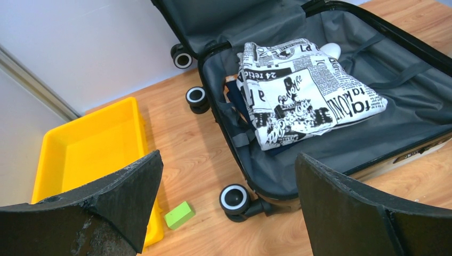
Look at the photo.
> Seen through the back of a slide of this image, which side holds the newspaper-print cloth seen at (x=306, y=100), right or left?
Left.
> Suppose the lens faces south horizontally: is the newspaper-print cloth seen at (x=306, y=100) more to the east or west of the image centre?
West.
